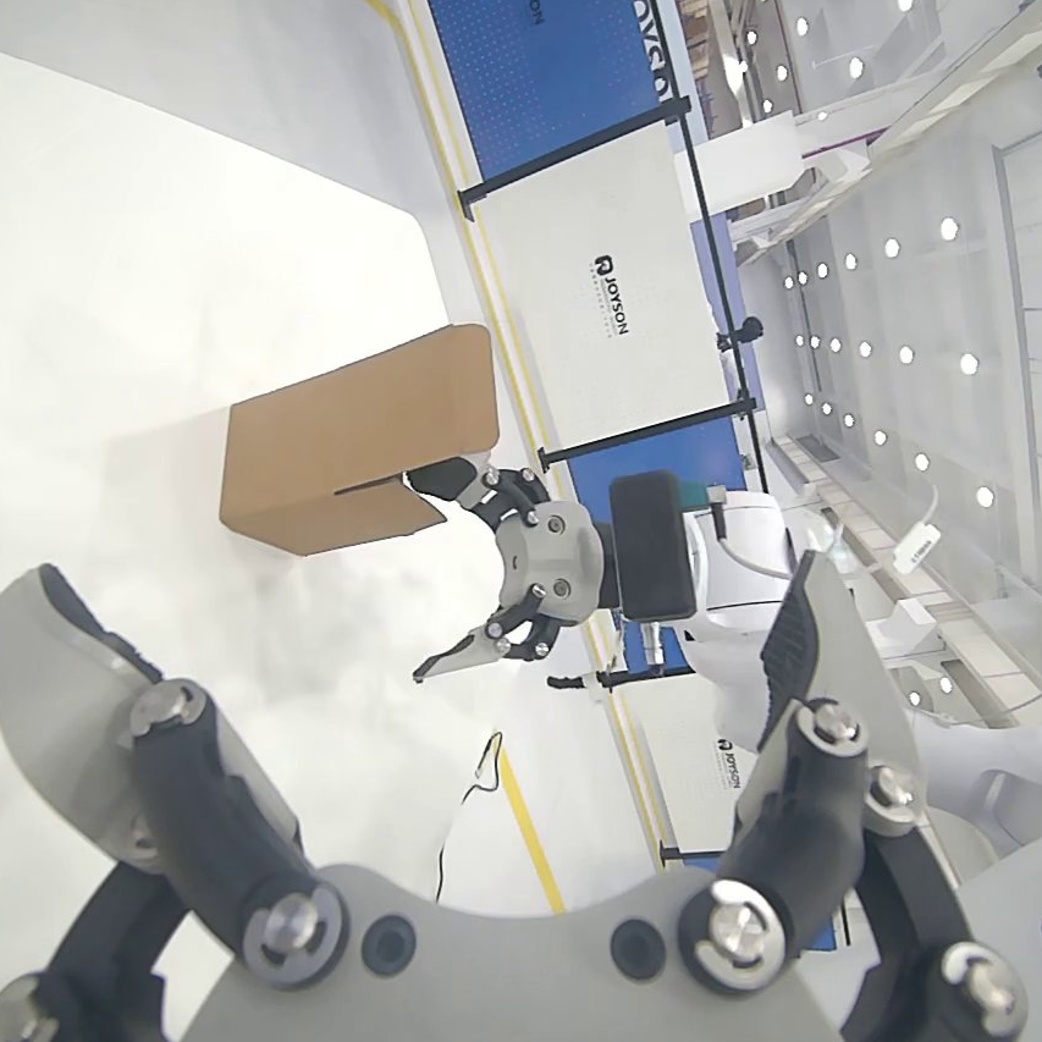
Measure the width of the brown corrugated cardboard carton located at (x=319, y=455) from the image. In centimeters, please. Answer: Around 10 centimeters, I'd say.
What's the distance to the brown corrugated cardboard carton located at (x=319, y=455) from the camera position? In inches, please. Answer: That's 13 inches.
